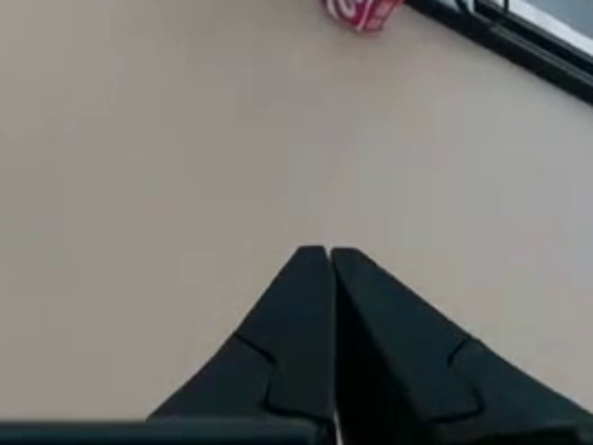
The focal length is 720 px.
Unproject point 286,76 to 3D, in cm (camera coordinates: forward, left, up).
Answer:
(49.3, 0.7, 10.2)

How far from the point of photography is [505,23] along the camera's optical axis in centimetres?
70.1

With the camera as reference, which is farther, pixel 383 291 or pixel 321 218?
pixel 321 218

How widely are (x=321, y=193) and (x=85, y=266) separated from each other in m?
0.160

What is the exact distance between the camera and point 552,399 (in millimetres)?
66

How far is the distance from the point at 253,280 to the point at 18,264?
11.2cm

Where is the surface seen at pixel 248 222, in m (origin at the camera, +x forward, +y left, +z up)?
(0.380, 0.026, 0.001)

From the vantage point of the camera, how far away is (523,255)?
18.77 inches

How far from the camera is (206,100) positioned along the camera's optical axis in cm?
43.2

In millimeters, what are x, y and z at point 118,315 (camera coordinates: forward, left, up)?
(305, 76, -39)

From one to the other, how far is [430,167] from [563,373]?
0.157 metres

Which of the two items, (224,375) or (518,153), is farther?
(518,153)

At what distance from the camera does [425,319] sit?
8.1cm

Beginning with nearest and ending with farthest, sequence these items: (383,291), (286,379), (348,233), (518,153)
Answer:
1. (286,379)
2. (383,291)
3. (348,233)
4. (518,153)

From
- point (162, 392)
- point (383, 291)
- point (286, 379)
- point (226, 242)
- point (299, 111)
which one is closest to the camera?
point (286, 379)

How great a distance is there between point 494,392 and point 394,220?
0.376 metres

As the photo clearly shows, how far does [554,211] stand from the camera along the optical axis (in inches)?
21.02

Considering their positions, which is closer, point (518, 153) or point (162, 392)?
point (162, 392)

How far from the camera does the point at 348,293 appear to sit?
0.292ft

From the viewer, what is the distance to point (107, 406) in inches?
10.83

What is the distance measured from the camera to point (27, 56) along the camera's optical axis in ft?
1.263

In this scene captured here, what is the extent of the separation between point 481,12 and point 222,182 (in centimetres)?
41.7

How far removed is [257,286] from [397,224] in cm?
12.1
